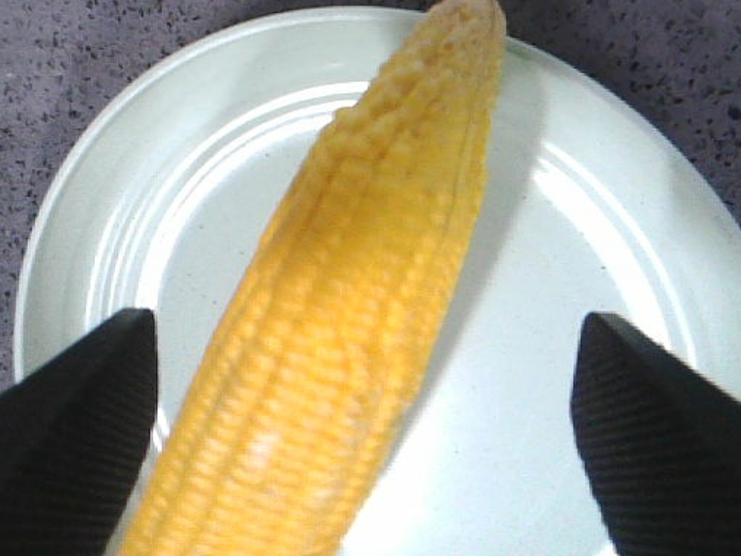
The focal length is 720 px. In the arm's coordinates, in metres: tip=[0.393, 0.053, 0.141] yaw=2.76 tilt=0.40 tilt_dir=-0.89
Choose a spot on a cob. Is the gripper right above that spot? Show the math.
Cob: pixel (305, 384)
Spot straight below the gripper: (388, 345)
Offset right in the picture ≈ -0.014 m
Offset up in the picture ≈ -0.008 m
Picture right, in the arm's axes = (cos(yaw), sin(yaw)) = (cos(2.76), sin(2.76)) = (-0.928, 0.372)
Picture up, in the arm's axes = (-sin(yaw), cos(yaw)) = (-0.372, -0.928)
Move = offset right * picture right + offset up * picture up = -0.014 * (-0.928, 0.372) + (-0.008) * (-0.372, -0.928) = (0.016, 0.002) m
New position = tip + move = (0.393, 0.053) + (0.016, 0.002) = (0.409, 0.055) m
Distance to move = sqrt(0.016^2 + 0.002^2) = 0.016 m
Lined up (within 0.02 m)? 0.016 < 0.02, so yes
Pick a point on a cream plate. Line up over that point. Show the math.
Cream plate: pixel (600, 221)
Spot straight below the gripper: (388, 345)
Offset right in the picture ≈ 0.032 m
Offset up in the picture ≈ 0.014 m
Picture right, in the arm's axes = (cos(yaw), sin(yaw)) = (cos(2.76), sin(2.76)) = (-0.928, 0.372)
Picture up, in the arm's axes = (-sin(yaw), cos(yaw)) = (-0.372, -0.928)
Move = offset right * picture right + offset up * picture up = 0.032 * (-0.928, 0.372) + 0.014 * (-0.372, -0.928) = (-0.035, -0.001) m
New position = tip + move = (0.393, 0.053) + (-0.035, -0.001) = (0.358, 0.052) m
Distance to move = sqrt((-0.035)^2 + (-0.001)^2) = 0.035 m
Lined up before the move (within 0.02 m)? 0.035 >= 0.02, so no
